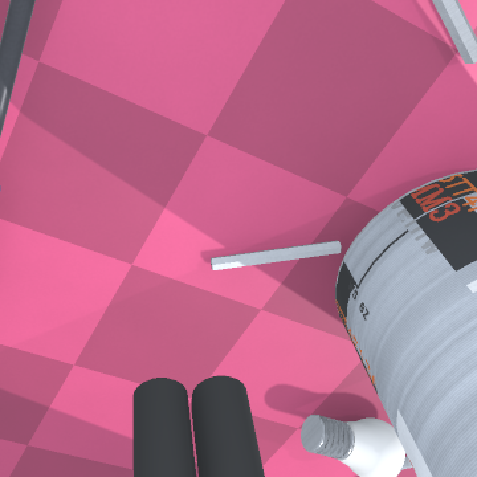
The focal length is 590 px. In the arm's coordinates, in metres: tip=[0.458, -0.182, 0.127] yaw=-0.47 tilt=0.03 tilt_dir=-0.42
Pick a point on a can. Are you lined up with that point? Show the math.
Can: pixel (472, 323)
Spot straight below the gripper: (164, 236)
Error right in the picture ≈ 0.063 m
Error up in the picture ≈ 0.010 m (measured in the arm's xy plane; from this camera angle, the point appears below the landing spot)
Picture right, in the arm's axes = (cos(yaw), sin(yaw)) = (cos(-0.47), sin(-0.47)) = (0.892, -0.453)
Picture up, in the arm's axes = (-sin(yaw), cos(yaw)) = (0.453, 0.892)
Move = error right × picture right + error up × picture up = 0.063 × (0.892, -0.453) + 0.010 × (0.453, 0.892) = (0.061, -0.020) m
Target = tip + move = (0.458, -0.182) + (0.061, -0.020) = (0.519, -0.202) m
Length of the move = √(0.061² + (-0.020)²) = 0.064 m
Lined up (within 0.02 m)? 0.064 ≥ 0.02, so no
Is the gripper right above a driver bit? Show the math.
Driver bit: pixel (276, 255)
Spot straight below the gripper: (164, 236)
Error right in the picture ≈ 0.034 m
Error up in the picture ≈ -0.006 m
Picture right, in the arm's axes = (cos(yaw), sin(yaw)) = (cos(-0.47), sin(-0.47)) = (0.892, -0.453)
Picture up, in the arm's axes = (-sin(yaw), cos(yaw)) = (0.453, 0.892)
Move = error right × picture right + error up × picture up = 0.034 × (0.892, -0.453) + (-0.006) × (0.453, 0.892) = (0.028, -0.021) m
Target = tip + move = (0.458, -0.182) + (0.028, -0.021) = (0.486, -0.203) m
Length of the move = √(0.028² + (-0.021)²) = 0.035 m
Lined up (within 0.02 m)? 0.035 ≥ 0.02, so no
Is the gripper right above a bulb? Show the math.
Bulb: pixel (355, 444)
Spot straight below the gripper: (164, 236)
Error right in the picture ≈ 0.069 m
Error up in the picture ≈ -0.084 m
Picture right, in the arm's axes = (cos(yaw), sin(yaw)) = (cos(-0.47), sin(-0.47)) = (0.892, -0.453)
Picture up, in the arm's axes = (-sin(yaw), cos(yaw)) = (0.453, 0.892)
Move = error right × picture right + error up × picture up = 0.069 × (0.892, -0.453) + (-0.084) × (0.453, 0.892) = (0.023, -0.106) m
Target = tip + move = (0.458, -0.182) + (0.023, -0.106) = (0.481, -0.288) m
Length of the move = √(0.023² + (-0.106)²) = 0.108 m
Lined up (within 0.02 m)? 0.108 ≥ 0.02, so no
